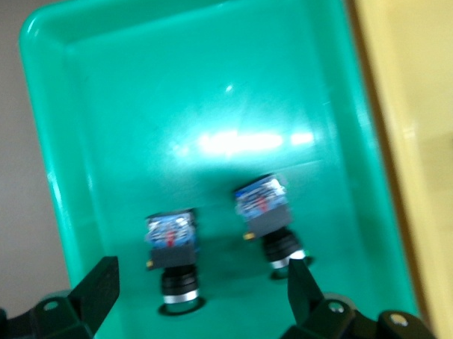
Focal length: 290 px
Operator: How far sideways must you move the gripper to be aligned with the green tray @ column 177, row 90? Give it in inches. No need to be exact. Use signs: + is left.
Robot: 1
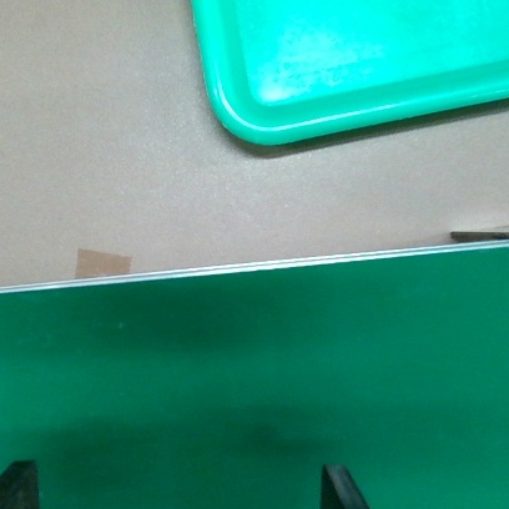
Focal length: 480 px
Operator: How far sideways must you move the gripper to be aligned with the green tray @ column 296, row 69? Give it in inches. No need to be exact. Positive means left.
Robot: -2
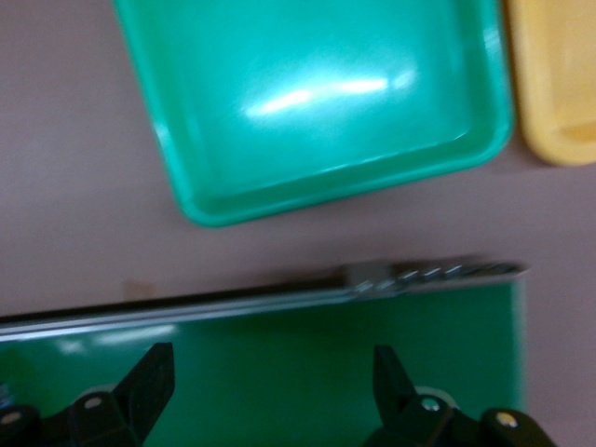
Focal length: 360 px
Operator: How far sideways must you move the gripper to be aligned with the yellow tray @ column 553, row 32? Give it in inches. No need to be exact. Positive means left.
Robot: -8
